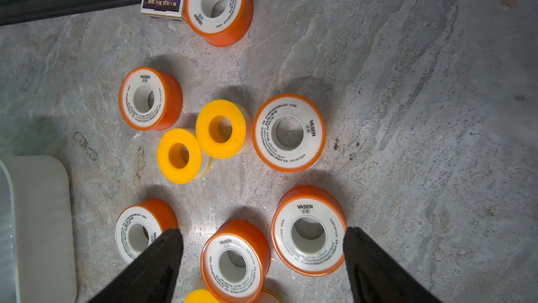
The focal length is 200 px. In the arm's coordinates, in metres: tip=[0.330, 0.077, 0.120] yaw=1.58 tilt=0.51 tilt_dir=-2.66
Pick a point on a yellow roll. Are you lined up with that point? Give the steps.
Yellow roll: at (218, 109)
Where the gripper would land: (287, 176)
Offset right in the picture ≈ -0.069 m
Offset up in the picture ≈ 0.065 m
Picture right, in the arm's axes = (cos(yaw), sin(yaw)) = (cos(1.58), sin(1.58)) = (-0.009, 1.000)
Picture up, in the arm's axes = (-sin(yaw), cos(yaw)) = (-1.000, -0.009)
Move = offset right × picture right + offset up × picture up = -0.069 × (-0.009, 1.000) + 0.065 × (-1.000, -0.009) = (-0.064, -0.070) m
New position = tip + move = (0.330, 0.077) + (-0.064, -0.070) = (0.266, 0.007) m
Length of the move = √((-0.064)² + (-0.070)²) = 0.095 m
Lined up (within 0.02 m)? 0.095 ≥ 0.02, so no
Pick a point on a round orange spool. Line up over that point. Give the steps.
Round orange spool: at (145, 82)
Where the gripper would land: (287, 176)
Offset right in the picture ≈ -0.161 m
Offset up in the picture ≈ 0.095 m
Picture right, in the arm's axes = (cos(yaw), sin(yaw)) = (cos(1.58), sin(1.58)) = (-0.009, 1.000)
Picture up, in the arm's axes = (-sin(yaw), cos(yaw)) = (-1.000, -0.009)
Move = offset right × picture right + offset up × picture up = -0.161 × (-0.009, 1.000) + 0.095 × (-1.000, -0.009) = (-0.094, -0.162) m
New position = tip + move = (0.330, 0.077) + (-0.094, -0.162) = (0.236, -0.085) m
Length of the move = √((-0.094)² + (-0.162)²) = 0.187 m
Lined up already (within 0.02 m)? 0.187 ≥ 0.02, so no
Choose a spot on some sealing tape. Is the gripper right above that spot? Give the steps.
Sealing tape: at (147, 219)
Where the gripper would land: (287, 176)
Offset right in the picture ≈ -0.159 m
Offset up in the picture ≈ -0.053 m
Picture right, in the arm's axes = (cos(yaw), sin(yaw)) = (cos(1.58), sin(1.58)) = (-0.009, 1.000)
Picture up, in the arm's axes = (-sin(yaw), cos(yaw)) = (-1.000, -0.009)
Move = offset right × picture right + offset up × picture up = -0.159 × (-0.009, 1.000) + (-0.053) × (-1.000, -0.009) = (0.054, -0.159) m
New position = tip + move = (0.330, 0.077) + (0.054, -0.159) = (0.384, -0.082) m
Length of the move = √(0.054² + (-0.159)²) = 0.168 m
Lined up (within 0.02 m)? 0.168 ≥ 0.02, so no
